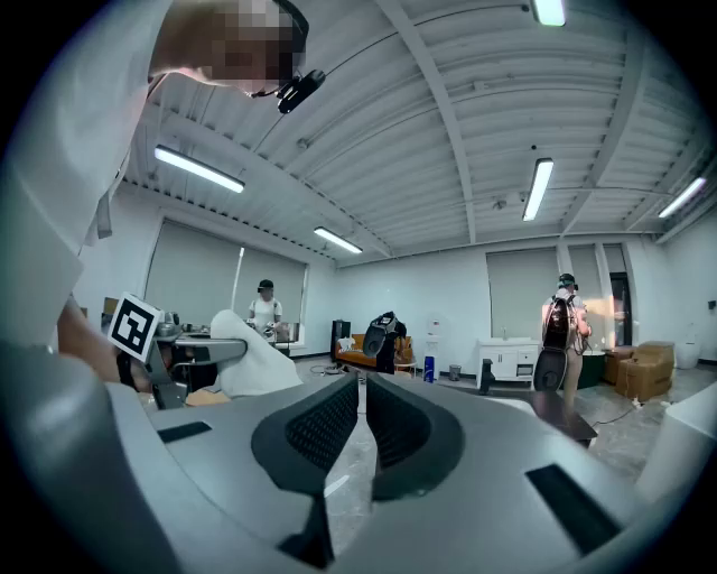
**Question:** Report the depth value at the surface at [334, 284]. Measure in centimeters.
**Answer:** about 509.3 cm

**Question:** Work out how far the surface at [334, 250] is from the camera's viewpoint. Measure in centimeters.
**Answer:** about 449.6 cm

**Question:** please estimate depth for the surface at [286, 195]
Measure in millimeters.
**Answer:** about 2317 mm

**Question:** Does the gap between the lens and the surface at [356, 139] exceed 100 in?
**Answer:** no

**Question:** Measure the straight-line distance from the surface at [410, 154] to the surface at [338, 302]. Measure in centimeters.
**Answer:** about 405.3 cm

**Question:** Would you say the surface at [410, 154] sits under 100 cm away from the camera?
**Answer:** no

